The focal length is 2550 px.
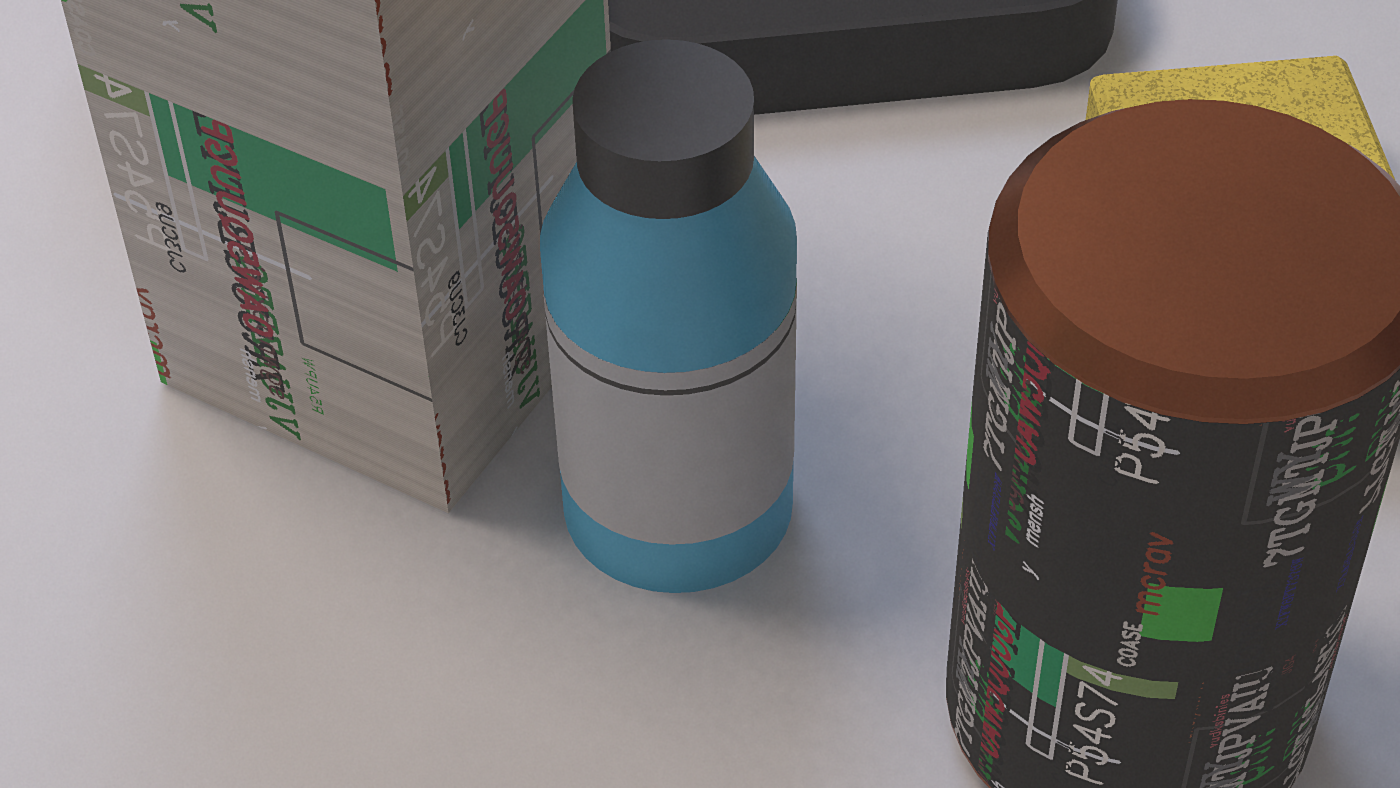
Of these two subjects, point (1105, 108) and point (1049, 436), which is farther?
point (1105, 108)

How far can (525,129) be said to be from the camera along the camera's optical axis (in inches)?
18.27

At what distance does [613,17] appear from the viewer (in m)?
0.59

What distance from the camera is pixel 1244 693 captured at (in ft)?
1.33

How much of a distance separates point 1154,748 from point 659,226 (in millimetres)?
118

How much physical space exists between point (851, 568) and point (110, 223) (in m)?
0.18

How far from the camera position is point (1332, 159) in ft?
1.25

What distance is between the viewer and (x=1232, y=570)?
14.95 inches

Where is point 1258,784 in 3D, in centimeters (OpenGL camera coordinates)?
(9.5, -6.6, -43.1)

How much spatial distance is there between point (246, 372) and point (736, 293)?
119 mm

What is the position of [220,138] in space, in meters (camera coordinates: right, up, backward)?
(-0.085, 0.045, -0.449)

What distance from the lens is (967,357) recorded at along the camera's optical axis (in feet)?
1.71

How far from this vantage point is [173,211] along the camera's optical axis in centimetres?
47.4

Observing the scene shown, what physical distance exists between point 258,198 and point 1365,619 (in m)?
0.22

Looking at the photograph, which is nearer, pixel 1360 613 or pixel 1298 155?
pixel 1298 155

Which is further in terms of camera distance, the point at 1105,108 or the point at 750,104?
the point at 1105,108

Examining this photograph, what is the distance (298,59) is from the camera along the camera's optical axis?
422mm
